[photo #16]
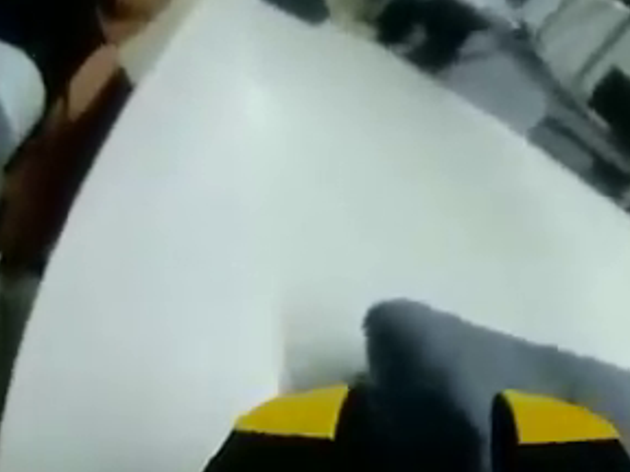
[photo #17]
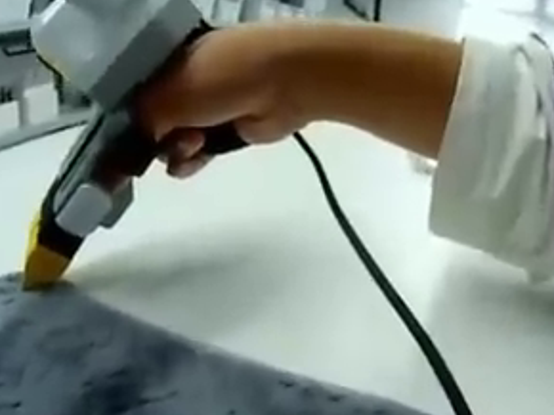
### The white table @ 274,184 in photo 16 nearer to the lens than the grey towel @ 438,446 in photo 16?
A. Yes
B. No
B

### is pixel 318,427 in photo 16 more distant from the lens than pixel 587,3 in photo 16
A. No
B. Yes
A

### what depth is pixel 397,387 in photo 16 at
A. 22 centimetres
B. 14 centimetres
B

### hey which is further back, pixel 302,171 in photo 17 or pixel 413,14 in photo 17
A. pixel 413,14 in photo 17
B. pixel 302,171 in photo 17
A

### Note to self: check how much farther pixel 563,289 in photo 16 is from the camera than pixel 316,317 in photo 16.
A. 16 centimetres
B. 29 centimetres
A

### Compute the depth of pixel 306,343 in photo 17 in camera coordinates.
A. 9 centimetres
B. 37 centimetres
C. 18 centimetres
C

